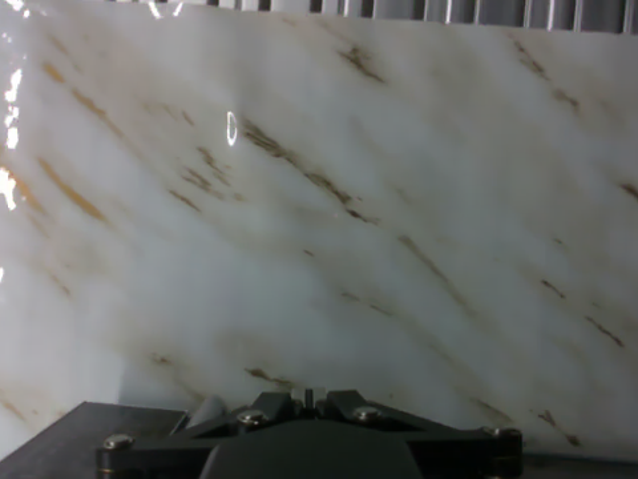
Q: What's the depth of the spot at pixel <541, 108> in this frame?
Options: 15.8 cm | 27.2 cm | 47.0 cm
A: 47.0 cm
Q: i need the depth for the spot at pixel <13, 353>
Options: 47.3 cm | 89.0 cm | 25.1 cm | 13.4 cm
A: 47.3 cm
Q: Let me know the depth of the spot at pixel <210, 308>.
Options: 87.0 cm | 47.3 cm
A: 47.3 cm
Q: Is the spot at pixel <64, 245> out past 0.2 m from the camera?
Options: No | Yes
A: Yes
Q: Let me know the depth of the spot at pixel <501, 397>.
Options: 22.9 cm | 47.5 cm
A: 47.5 cm
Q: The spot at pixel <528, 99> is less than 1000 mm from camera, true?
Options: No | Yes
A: Yes
